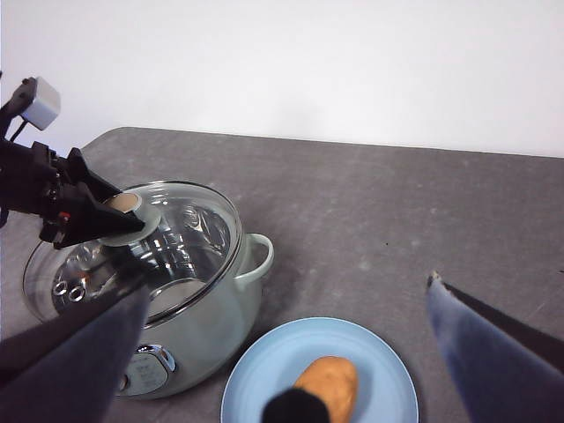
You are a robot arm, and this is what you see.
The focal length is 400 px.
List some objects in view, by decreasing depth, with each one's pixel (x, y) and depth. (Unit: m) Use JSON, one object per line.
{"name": "white electric cooking pot", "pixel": [203, 273], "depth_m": 0.551}
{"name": "light blue plate", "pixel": [273, 363], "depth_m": 0.465}

